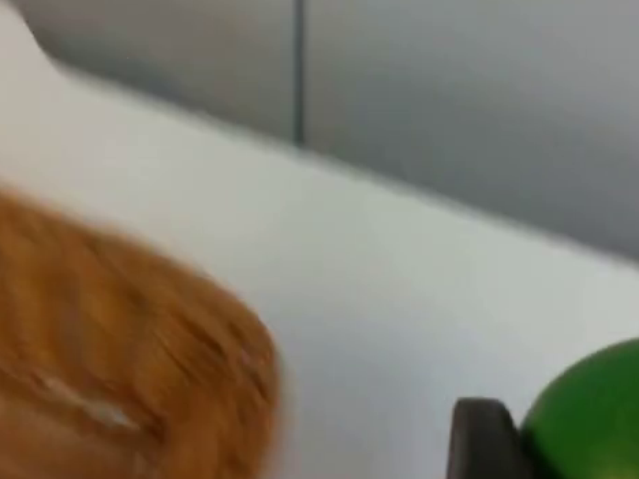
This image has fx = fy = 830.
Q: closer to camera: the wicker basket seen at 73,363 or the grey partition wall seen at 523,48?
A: The wicker basket
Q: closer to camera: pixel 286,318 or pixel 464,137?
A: Pixel 286,318
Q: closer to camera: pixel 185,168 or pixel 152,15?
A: Pixel 185,168
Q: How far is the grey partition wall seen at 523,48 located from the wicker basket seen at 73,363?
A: 24.3 centimeters
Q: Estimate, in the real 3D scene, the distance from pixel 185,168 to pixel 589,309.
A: 19.8 centimeters
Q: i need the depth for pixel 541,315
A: 37.3 centimeters
